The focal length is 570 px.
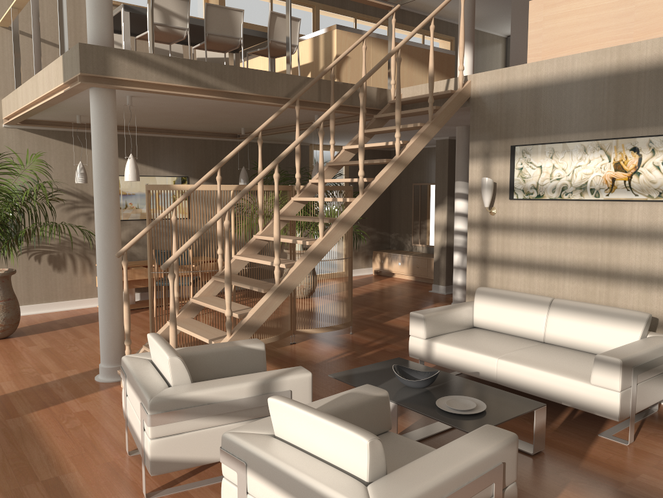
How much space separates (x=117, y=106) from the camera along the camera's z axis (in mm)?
6108

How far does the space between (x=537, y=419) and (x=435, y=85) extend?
3646mm

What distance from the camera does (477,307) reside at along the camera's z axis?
5042 mm

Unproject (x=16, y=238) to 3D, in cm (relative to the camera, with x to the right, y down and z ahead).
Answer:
(-354, -12, 645)

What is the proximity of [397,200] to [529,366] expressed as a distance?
7353 mm

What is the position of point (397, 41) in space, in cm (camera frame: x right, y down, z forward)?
(88, -279, 772)

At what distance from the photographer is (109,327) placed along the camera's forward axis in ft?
15.7

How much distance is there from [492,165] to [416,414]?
2522 mm

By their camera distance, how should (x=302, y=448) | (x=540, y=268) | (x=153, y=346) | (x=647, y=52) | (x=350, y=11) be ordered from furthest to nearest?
(x=350, y=11)
(x=540, y=268)
(x=647, y=52)
(x=153, y=346)
(x=302, y=448)

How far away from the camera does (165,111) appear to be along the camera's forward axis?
651cm

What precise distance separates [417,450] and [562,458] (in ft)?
4.26

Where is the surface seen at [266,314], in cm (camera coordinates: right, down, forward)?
(-49, 49, 430)

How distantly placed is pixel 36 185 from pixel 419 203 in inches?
264

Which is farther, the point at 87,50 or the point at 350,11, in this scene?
the point at 350,11

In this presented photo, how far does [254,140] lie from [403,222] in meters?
3.41

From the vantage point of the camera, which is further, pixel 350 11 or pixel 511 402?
pixel 350 11

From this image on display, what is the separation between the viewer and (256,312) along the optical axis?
424 cm

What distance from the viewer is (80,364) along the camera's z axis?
17.3ft

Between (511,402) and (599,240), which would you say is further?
(599,240)

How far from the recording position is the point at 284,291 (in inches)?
173

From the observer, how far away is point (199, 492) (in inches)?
119

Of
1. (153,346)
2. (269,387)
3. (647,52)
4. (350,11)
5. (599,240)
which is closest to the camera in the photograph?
(269,387)

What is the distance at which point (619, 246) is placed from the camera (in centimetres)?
451
